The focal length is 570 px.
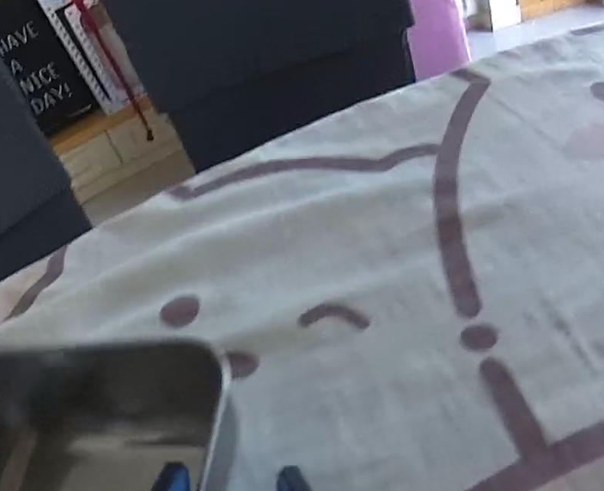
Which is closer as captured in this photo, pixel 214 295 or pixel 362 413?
pixel 362 413

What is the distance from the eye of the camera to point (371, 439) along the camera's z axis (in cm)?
18.9

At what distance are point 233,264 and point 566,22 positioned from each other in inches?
88.68

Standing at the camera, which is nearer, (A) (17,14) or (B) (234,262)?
(B) (234,262)

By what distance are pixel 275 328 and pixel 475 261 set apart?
0.296 ft

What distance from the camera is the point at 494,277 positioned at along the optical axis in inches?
8.92

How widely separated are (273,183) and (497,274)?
0.442ft

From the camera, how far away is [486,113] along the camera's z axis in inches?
12.20

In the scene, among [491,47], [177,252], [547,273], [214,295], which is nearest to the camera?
[547,273]

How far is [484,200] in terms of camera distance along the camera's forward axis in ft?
0.852

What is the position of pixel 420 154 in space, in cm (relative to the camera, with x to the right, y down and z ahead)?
(6.3, -4.9, 29.6)

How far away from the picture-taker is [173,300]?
26.5cm

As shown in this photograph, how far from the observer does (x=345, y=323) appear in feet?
0.753

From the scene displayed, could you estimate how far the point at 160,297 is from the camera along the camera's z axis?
269mm

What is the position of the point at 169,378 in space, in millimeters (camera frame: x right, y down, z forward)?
(-46, 46, 189)

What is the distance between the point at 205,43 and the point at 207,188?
466mm

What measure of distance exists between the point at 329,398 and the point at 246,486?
0.146 feet

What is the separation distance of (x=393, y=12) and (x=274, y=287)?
0.628 meters

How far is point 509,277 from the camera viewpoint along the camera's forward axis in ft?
0.738

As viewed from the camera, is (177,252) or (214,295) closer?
(214,295)

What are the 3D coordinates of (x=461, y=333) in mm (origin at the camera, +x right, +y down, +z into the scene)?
(62, 32, 211)

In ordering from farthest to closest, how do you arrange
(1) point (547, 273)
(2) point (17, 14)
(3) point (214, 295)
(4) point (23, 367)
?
(2) point (17, 14)
(3) point (214, 295)
(1) point (547, 273)
(4) point (23, 367)

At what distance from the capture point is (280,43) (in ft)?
2.445
